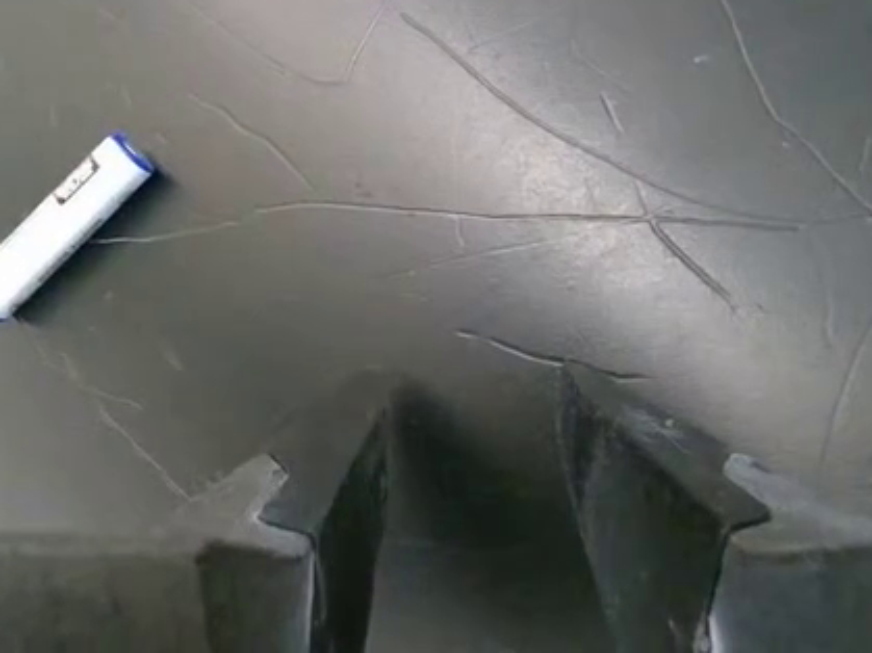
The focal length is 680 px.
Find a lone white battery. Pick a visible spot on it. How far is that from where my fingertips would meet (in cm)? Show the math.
Where the fingertips would meet: at (470, 399), depth: about 10.9 cm
Lone white battery: at (55, 227), depth: about 12.6 cm
Forward = object depth - fingertip depth = 12.6 - 10.9 = 1.7 cm
Right of the fingertips: about -7.6 cm
Down from the fingertips: about -2.9 cm
Straight-line distance = sqrt(forward^2 + right^2 + down^2) = sqrt(1.7^2 + (-7.6)^2 + (-2.9)^2) = 8.3 cm
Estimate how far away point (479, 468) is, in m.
0.115
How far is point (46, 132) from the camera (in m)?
0.141
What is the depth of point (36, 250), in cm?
12.7
